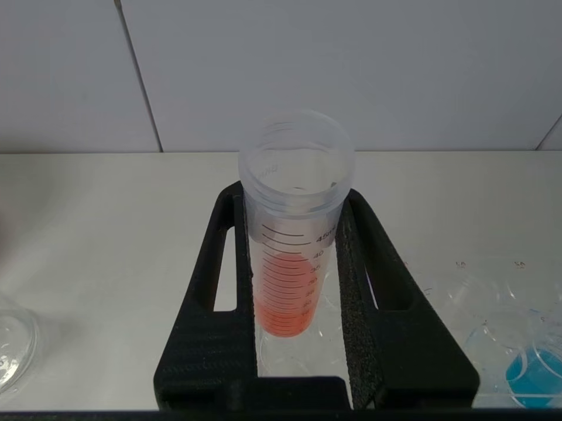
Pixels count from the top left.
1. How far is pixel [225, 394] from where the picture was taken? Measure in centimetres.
6.4 centimeters
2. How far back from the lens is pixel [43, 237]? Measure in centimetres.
33.4 centimeters
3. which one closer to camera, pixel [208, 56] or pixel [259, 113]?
pixel [208, 56]
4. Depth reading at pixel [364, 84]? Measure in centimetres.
34.1 centimeters
